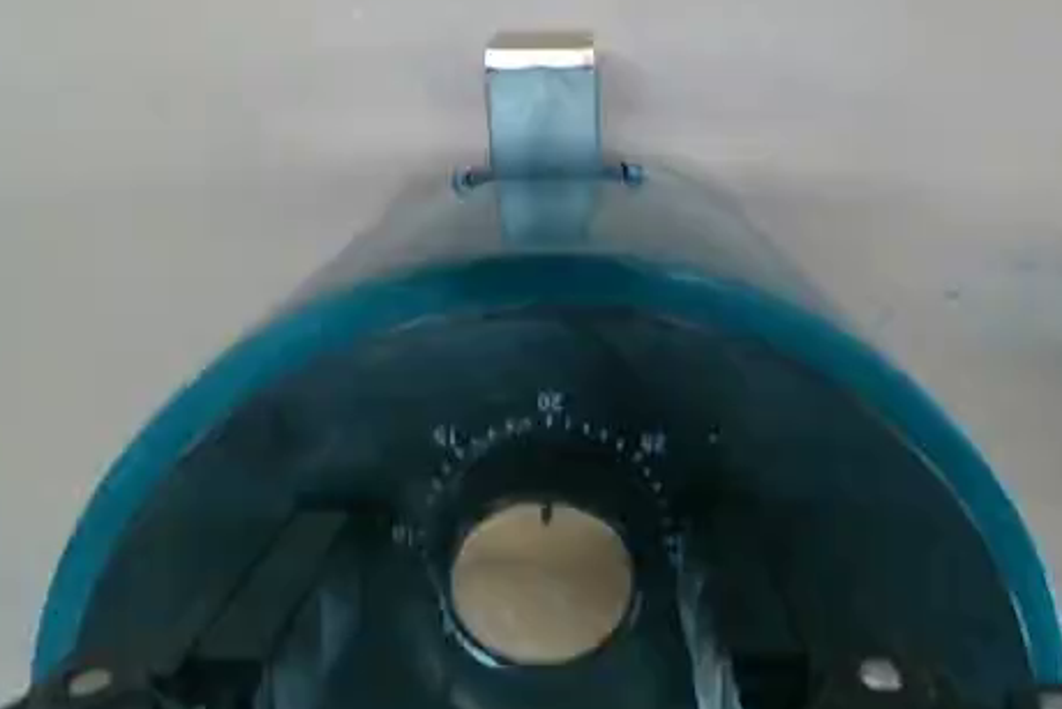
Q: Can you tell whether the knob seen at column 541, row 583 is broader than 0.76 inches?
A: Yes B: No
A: A
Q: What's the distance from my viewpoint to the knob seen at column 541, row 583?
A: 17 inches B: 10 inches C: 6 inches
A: C
